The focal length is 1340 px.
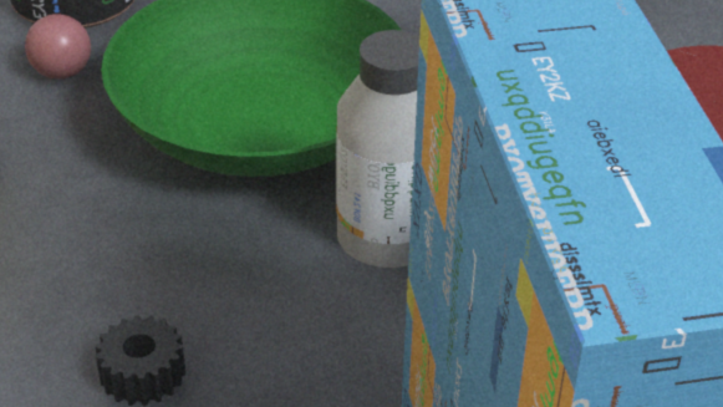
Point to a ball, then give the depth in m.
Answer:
[57,46], 0.710 m

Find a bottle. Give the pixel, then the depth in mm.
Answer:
[378, 151], 580 mm

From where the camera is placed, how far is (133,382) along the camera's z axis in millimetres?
554

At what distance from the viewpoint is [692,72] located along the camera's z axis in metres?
0.484

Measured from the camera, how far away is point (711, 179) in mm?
340

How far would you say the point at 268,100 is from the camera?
2.347 ft

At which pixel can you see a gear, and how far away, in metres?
(141, 360), 0.556 metres

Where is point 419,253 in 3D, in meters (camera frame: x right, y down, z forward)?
(0.021, 0.018, 0.477)

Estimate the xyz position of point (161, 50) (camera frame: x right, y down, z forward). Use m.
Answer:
(-0.107, -0.082, 0.717)

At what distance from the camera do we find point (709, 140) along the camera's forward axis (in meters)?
0.353

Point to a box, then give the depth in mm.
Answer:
(585, 276), 313 mm

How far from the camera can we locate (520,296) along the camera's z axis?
0.345 m

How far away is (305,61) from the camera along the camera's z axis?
2.408 ft

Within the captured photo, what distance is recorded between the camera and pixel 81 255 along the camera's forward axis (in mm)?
628
